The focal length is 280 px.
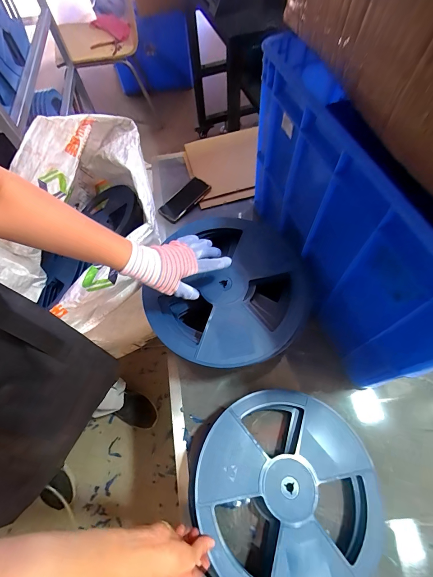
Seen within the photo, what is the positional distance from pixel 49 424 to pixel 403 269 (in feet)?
2.268

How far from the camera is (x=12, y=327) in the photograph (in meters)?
0.446

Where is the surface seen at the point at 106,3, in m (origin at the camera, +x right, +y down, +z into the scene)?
(-0.613, -1.587, 1.584)

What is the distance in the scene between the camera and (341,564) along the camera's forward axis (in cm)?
44.3

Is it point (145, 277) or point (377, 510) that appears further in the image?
point (377, 510)

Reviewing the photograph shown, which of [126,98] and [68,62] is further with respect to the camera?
[126,98]

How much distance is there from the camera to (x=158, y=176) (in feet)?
3.152

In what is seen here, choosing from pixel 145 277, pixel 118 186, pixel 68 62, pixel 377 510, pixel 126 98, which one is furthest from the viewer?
pixel 126 98

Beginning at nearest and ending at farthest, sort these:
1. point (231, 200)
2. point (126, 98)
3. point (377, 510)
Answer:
point (377, 510), point (231, 200), point (126, 98)

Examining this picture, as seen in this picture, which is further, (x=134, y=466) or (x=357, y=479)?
(x=134, y=466)

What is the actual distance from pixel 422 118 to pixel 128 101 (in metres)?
2.025

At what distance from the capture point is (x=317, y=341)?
62.1 cm

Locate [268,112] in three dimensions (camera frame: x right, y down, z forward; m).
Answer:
(0.102, -0.348, 0.563)

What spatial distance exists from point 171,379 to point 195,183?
0.563 meters

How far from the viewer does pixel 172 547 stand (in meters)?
0.387

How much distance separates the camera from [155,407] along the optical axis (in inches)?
39.58

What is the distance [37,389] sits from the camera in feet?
1.627

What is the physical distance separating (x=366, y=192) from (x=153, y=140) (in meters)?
1.649

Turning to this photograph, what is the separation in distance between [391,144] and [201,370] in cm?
54.9

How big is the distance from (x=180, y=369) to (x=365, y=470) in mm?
405

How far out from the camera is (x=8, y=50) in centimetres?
86.9

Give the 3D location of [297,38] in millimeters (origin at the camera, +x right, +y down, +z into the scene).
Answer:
(140, -433, 494)

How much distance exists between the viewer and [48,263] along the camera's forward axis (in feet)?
2.793
